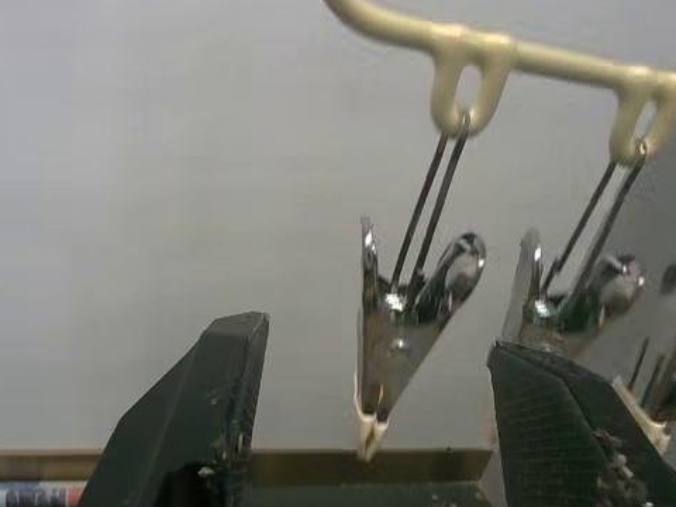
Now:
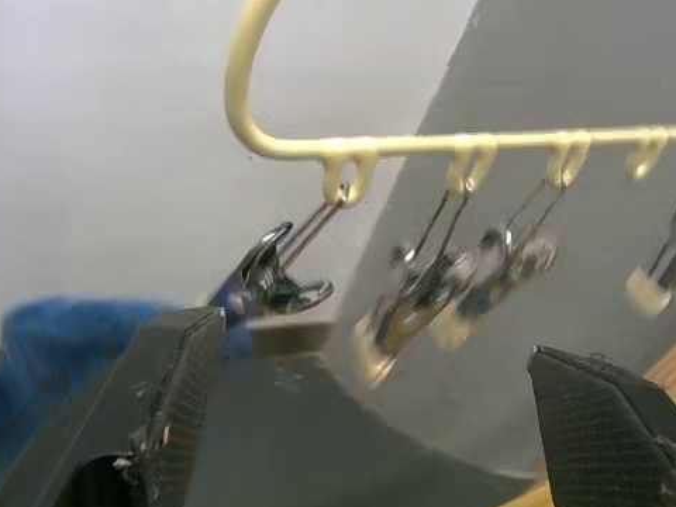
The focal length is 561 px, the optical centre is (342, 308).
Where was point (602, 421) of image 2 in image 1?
on the gripper
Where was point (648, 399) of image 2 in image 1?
on the gripper
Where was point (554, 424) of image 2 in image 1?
on the gripper
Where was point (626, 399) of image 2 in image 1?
on the gripper
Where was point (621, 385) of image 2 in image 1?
on the gripper
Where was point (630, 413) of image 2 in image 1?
on the gripper
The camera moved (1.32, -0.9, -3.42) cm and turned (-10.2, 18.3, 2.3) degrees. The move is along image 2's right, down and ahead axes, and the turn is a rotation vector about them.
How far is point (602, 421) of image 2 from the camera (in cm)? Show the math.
Same point in image 1: it moves with the camera, so can't triangulate
Estimated depth ≈ 8.1 cm
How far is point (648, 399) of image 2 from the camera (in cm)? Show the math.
Same point in image 1: it moves with the camera, so can't triangulate
Estimated depth ≈ 8.0 cm
